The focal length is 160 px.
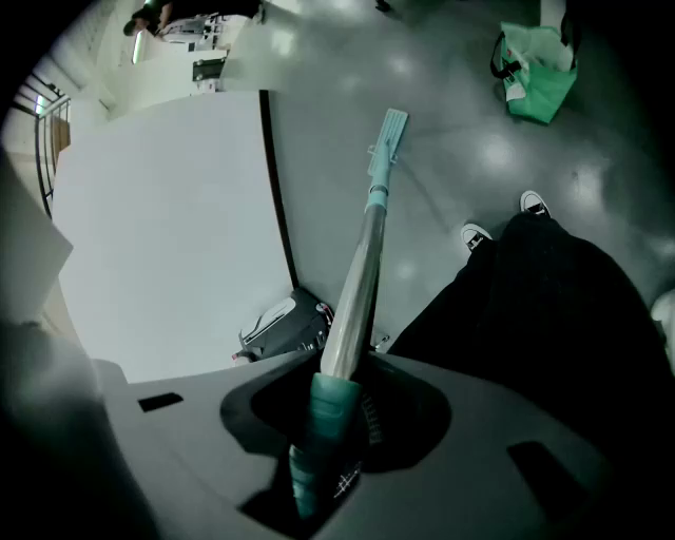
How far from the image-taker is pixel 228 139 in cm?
110.4

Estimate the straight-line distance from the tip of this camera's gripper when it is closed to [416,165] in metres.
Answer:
0.882

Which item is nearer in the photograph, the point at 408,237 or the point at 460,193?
the point at 460,193

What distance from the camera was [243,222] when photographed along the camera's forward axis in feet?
5.153

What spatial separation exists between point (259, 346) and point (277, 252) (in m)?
1.178

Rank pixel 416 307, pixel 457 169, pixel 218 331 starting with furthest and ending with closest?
pixel 218 331 → pixel 416 307 → pixel 457 169

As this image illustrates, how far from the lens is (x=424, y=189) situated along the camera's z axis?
683mm

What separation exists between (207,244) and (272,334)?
1.236m

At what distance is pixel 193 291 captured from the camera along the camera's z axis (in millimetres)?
1399

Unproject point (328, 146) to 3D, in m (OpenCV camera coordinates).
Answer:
(-0.070, -0.893, 0.973)

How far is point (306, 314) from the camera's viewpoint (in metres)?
1.921

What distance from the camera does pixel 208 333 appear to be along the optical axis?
164.9 centimetres

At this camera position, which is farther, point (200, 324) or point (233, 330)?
point (233, 330)

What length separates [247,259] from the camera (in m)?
1.767

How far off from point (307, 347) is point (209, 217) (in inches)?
72.03

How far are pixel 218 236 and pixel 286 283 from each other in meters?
1.138

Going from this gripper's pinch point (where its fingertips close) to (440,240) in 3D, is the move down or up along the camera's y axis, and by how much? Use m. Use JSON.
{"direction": "up", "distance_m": 0.205}

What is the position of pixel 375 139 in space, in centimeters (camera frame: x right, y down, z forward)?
(21.0, -72.8, 72.9)

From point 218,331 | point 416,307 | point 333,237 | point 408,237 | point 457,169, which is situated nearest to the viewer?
point 457,169

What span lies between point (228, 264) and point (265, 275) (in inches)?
20.14

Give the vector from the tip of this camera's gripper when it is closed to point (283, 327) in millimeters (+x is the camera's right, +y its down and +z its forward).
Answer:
(-652, 631, 1686)

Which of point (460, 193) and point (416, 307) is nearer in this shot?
point (460, 193)

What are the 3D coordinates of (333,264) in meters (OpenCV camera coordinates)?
(-0.043, -0.060, 1.530)

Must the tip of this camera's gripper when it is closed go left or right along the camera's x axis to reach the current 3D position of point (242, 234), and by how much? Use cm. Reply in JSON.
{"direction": "left", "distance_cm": 107.6}

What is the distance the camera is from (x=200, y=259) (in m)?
1.376

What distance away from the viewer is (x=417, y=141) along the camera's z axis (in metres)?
0.593

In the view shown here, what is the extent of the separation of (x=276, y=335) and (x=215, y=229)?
1.351 m
